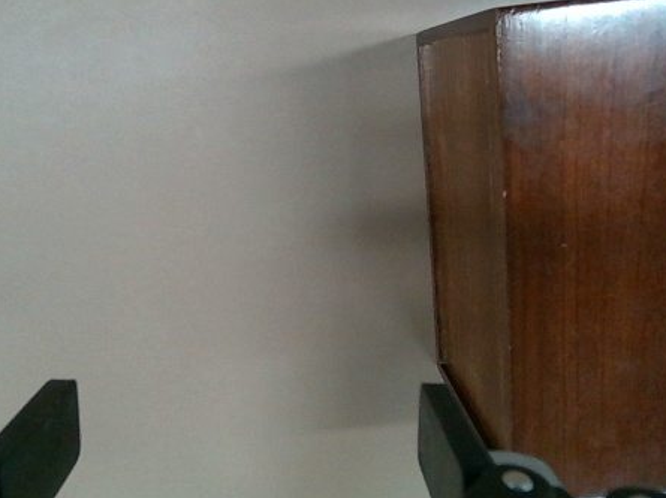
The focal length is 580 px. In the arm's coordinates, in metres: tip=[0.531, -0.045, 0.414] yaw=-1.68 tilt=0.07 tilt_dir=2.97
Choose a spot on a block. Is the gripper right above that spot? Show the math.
Block: pixel (590, 124)
Where the gripper would land: (276, 190)
Offset right in the image ≈ 0.200 m
Offset up in the image ≈ 0.070 m
Image right, in the arm's axes = (cos(yaw), sin(yaw)) = (cos(-1.68), sin(-1.68)) = (-0.109, -0.994)
Image up, in the arm's axes = (-sin(yaw), cos(yaw)) = (0.994, -0.109)
Move = offset right * image right + offset up * image up = 0.200 * (-0.109, -0.994) + 0.070 * (0.994, -0.109) = (0.048, -0.206) m
Target = tip + move = (0.531, -0.045) + (0.048, -0.206) = (0.579, -0.251) m
Length of the move = sqrt(0.048^2 + (-0.206)^2) = 0.212 m
Lined up (within 0.02 m)? 0.212 >= 0.02, so no
